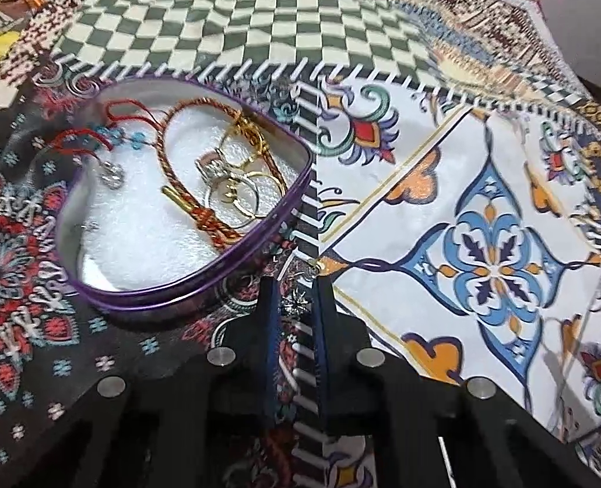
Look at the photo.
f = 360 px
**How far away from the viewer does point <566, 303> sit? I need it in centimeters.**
Depth: 16.2 centimeters.

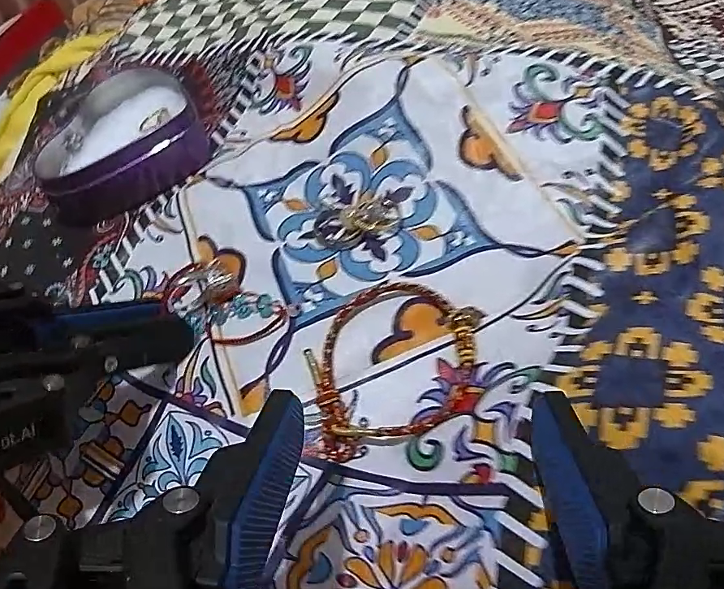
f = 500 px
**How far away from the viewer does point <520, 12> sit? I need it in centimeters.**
Depth: 26.5 centimeters.

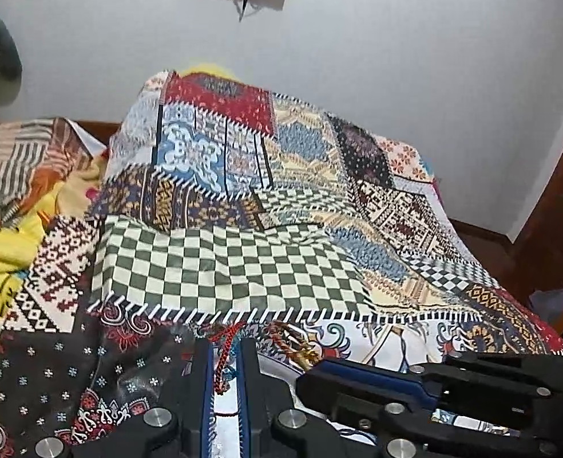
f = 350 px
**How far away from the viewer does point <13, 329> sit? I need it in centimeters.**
Depth: 20.5 centimeters.

